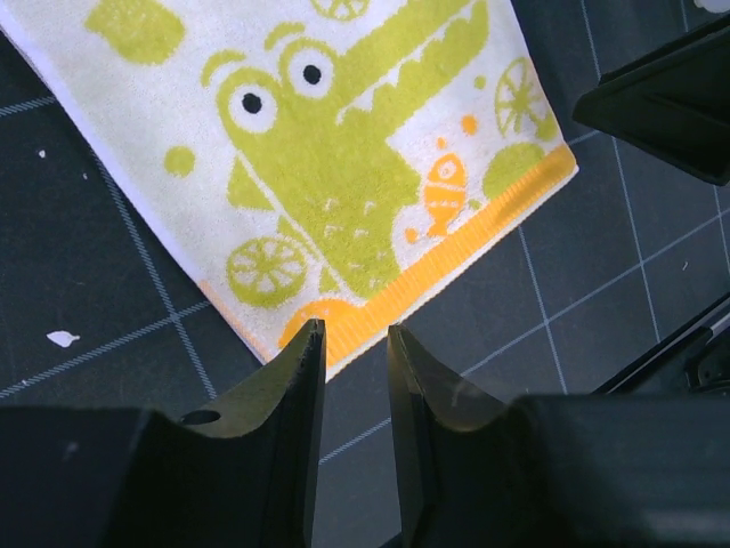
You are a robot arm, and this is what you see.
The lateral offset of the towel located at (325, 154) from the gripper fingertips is 1.7 cm left.
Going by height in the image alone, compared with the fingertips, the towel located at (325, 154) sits higher.
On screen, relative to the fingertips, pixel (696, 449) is lower.
